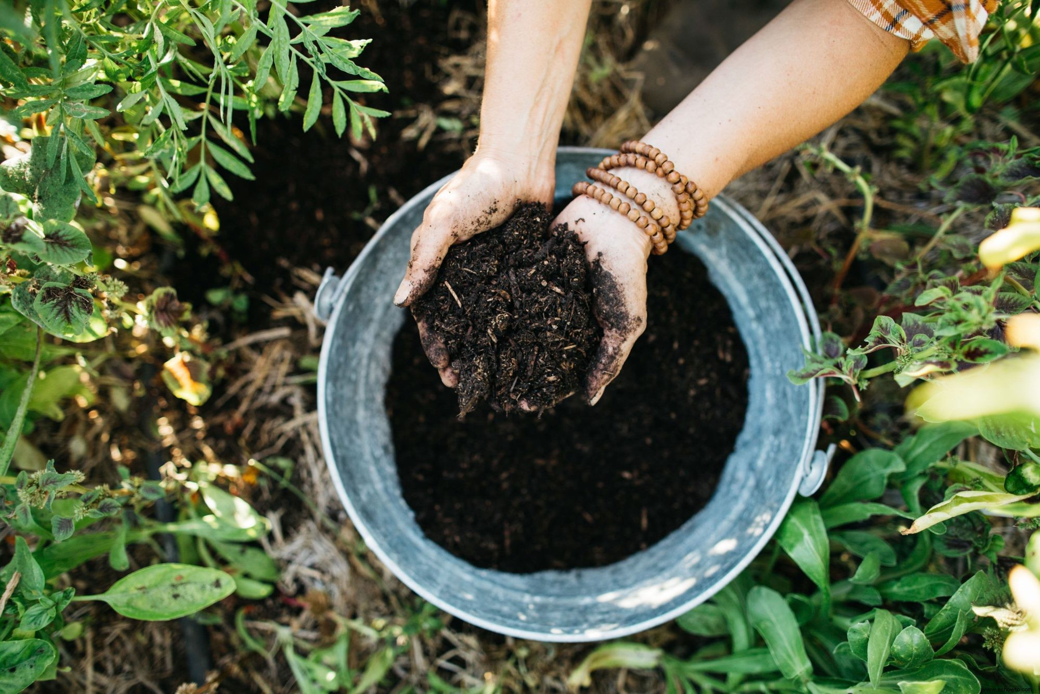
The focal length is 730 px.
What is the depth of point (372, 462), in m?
0.48
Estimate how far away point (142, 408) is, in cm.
52.4
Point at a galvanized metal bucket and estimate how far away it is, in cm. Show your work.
Pixel: (644, 571)
Edges: (327, 450), (814, 429)
Apparent span = sqrt((814 - 327)^2 + (450 - 429)^2) = 487 px
Real span ≈ 30.7 cm
Distance from the camera = focal length * real span / apparent span = 730 * 30.7 / 487 = 46.0 cm
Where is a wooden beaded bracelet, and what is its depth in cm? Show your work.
Pixel: (626, 211)
Edges: (578, 181), (666, 242)
Apparent span = sqrt((666 - 578)^2 + (242 - 181)^2) = 107 px
Real span ≈ 5.9 cm
Distance from the camera = focal length * real span / apparent span = 730 * 5.9 / 107 = 40.3 cm
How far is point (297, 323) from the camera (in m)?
0.56
